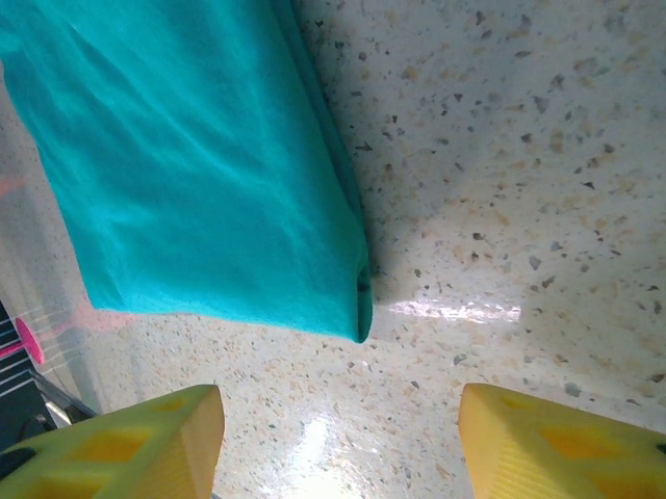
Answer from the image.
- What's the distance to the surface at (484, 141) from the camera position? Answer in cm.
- approximately 9.0 cm
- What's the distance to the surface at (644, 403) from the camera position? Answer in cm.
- approximately 8.9 cm
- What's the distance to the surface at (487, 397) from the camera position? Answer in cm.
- approximately 8.1 cm
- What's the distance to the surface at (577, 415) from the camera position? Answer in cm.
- approximately 7.3 cm
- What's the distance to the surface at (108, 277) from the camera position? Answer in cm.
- approximately 21.6 cm
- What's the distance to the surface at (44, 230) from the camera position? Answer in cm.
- approximately 33.2 cm
